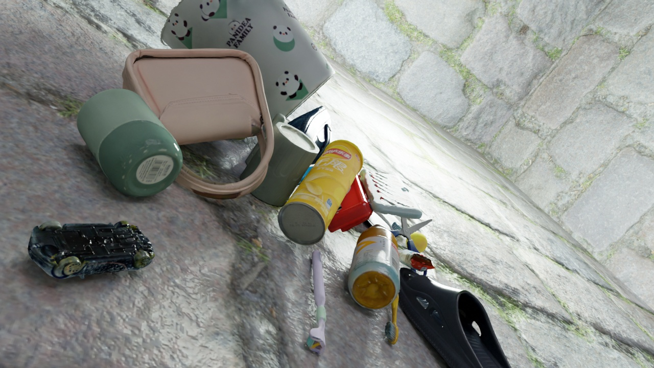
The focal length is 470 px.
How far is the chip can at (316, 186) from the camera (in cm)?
71.7
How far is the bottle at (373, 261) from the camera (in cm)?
68.3
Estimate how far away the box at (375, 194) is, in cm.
79.4
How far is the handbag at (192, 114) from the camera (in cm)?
65.5
